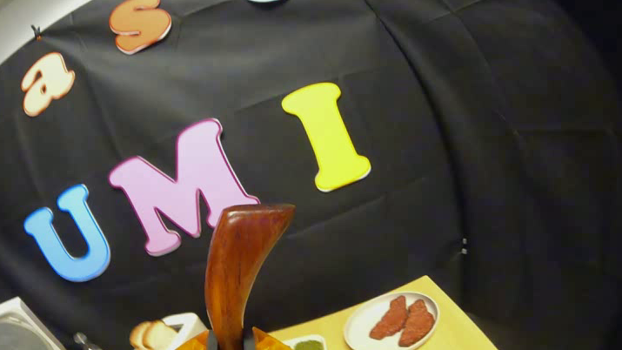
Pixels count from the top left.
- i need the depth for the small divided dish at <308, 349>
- 0.495 m.
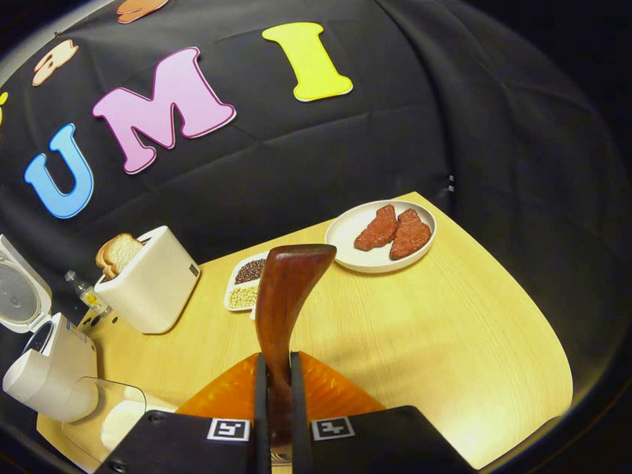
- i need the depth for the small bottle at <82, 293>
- 0.451 m.
